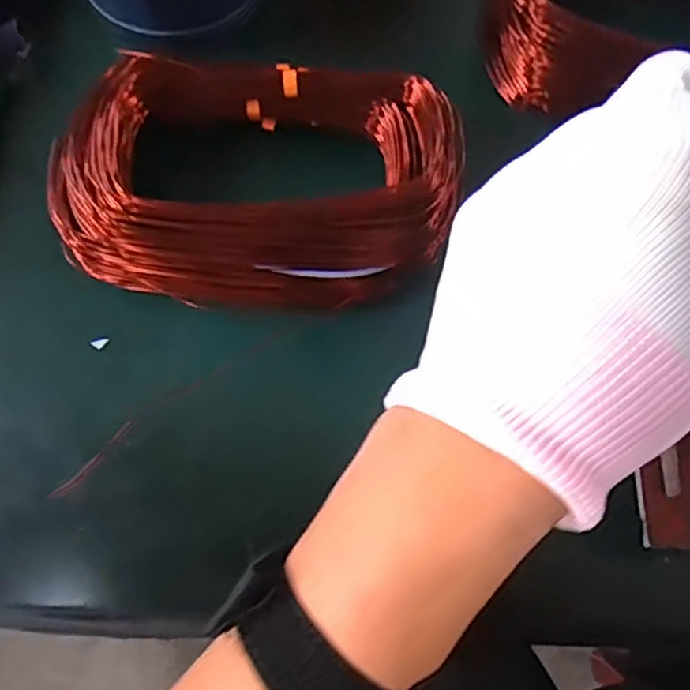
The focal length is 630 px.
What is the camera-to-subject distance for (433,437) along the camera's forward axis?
0.558ft

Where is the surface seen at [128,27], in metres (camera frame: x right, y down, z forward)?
(-0.119, -0.174, 0.345)

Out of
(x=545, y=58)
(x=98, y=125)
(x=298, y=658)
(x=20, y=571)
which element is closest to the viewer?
(x=298, y=658)

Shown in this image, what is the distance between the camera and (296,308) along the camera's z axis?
0.301 meters

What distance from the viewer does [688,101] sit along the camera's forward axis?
0.168 metres

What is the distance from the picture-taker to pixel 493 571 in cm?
15.9

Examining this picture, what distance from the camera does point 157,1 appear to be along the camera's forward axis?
0.329 metres

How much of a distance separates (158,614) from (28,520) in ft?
0.221

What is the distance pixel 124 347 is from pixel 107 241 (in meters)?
0.049

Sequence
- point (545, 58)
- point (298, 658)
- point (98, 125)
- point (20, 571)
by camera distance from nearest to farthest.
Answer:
point (298, 658), point (20, 571), point (98, 125), point (545, 58)

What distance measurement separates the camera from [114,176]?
0.291 metres

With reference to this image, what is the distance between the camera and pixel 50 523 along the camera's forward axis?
26.3 centimetres

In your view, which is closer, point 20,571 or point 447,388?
point 447,388

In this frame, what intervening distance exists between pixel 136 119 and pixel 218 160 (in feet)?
0.188

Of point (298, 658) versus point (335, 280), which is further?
point (335, 280)

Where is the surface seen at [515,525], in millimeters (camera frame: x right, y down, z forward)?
(43, 46, 159)

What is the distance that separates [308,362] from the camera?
295 mm

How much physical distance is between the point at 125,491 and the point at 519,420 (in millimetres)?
180

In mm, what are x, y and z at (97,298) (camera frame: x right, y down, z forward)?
(-118, -22, 301)

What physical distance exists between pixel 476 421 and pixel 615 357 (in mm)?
38

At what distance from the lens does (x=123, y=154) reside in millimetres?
296

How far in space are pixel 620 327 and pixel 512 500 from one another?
0.051 metres

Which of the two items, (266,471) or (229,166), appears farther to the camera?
(229,166)
